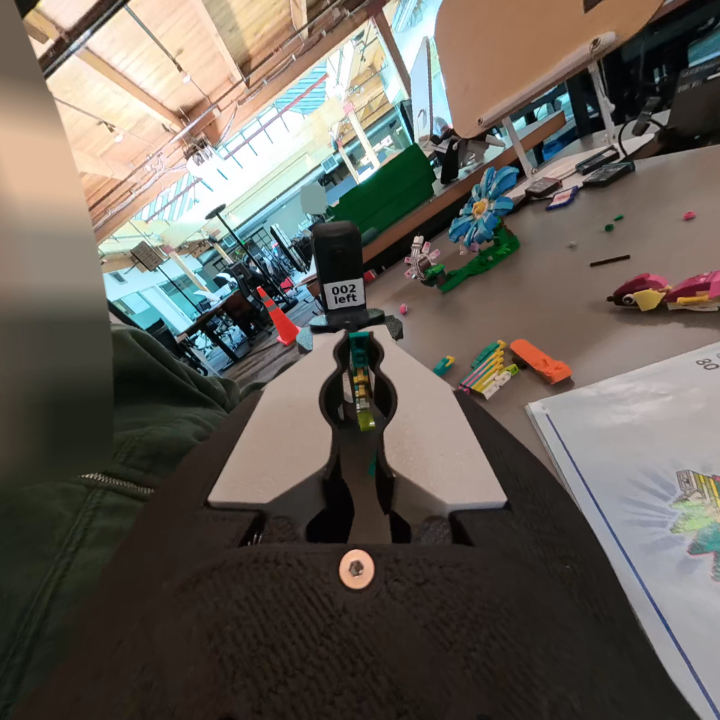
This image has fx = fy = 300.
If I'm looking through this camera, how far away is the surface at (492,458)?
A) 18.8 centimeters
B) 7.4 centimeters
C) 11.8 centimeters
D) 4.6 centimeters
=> B
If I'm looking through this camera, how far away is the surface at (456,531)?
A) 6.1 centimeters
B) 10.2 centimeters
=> A
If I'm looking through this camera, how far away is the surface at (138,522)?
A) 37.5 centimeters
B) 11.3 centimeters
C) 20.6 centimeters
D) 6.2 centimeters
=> D
